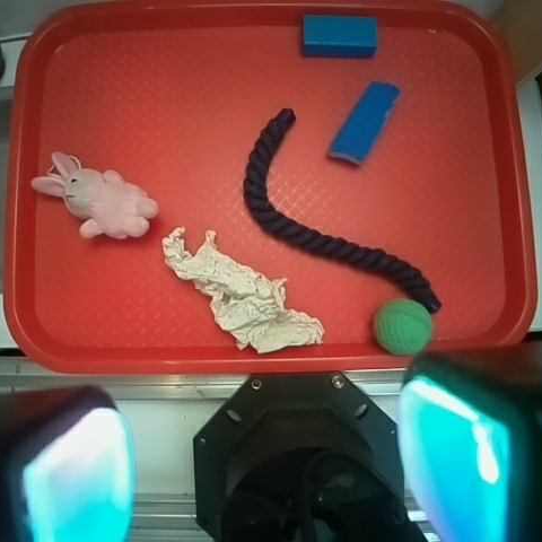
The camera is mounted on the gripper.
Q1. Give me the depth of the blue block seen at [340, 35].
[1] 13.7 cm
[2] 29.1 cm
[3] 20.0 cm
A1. 2

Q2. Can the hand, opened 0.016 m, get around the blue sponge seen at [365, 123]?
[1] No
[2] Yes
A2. 1

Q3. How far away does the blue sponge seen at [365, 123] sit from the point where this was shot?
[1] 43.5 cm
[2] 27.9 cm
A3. 2

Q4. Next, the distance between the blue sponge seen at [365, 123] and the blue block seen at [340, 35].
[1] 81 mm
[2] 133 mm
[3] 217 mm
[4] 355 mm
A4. 1

